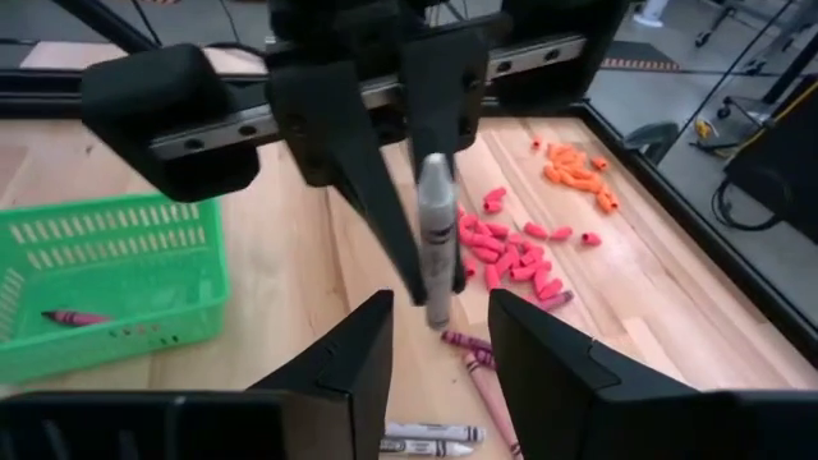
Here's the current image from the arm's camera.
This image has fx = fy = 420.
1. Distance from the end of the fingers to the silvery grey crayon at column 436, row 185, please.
33 mm
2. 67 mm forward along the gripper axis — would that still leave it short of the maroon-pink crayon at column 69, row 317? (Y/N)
Y
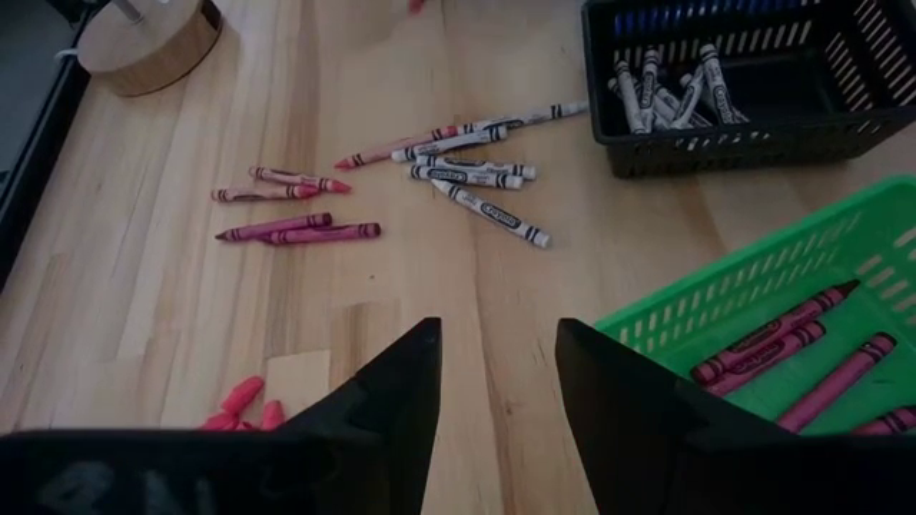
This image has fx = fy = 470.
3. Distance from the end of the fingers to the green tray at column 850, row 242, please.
201 mm
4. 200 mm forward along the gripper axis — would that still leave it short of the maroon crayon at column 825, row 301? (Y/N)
N
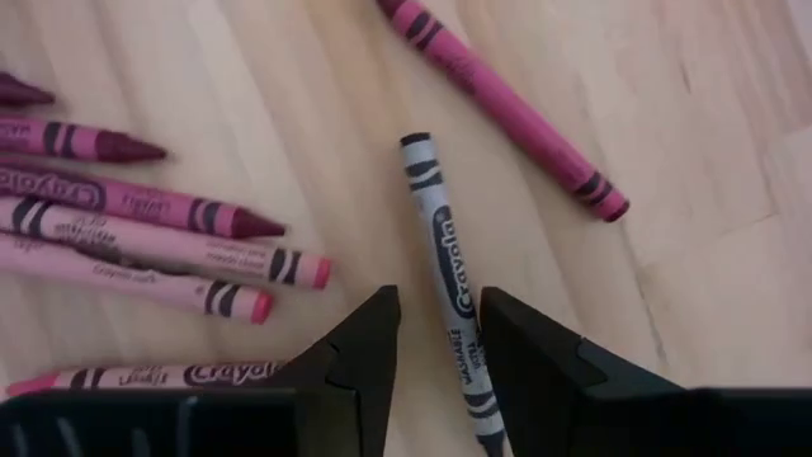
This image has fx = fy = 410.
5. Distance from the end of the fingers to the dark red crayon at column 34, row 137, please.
106 mm
